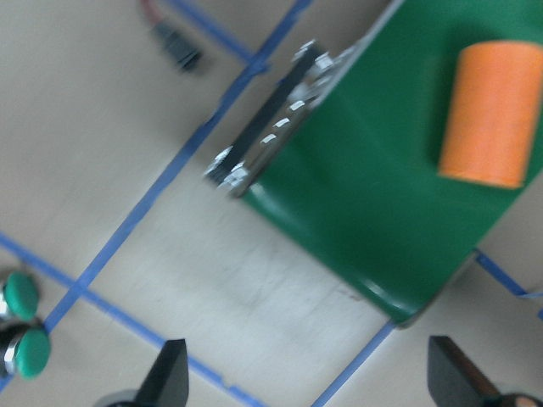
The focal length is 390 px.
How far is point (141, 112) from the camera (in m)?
0.303
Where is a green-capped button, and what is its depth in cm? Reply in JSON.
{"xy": [19, 290], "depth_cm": 31.3}
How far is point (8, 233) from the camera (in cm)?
31.2
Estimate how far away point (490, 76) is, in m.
0.243
